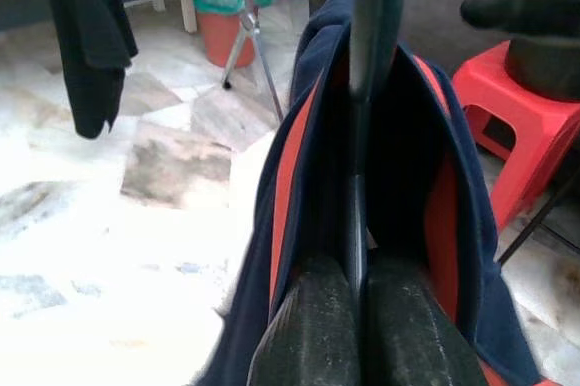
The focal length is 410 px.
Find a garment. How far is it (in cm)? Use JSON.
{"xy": [98, 47], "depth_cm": 84.2}
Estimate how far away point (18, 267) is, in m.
0.950
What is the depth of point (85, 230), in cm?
103.2
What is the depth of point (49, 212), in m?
1.054
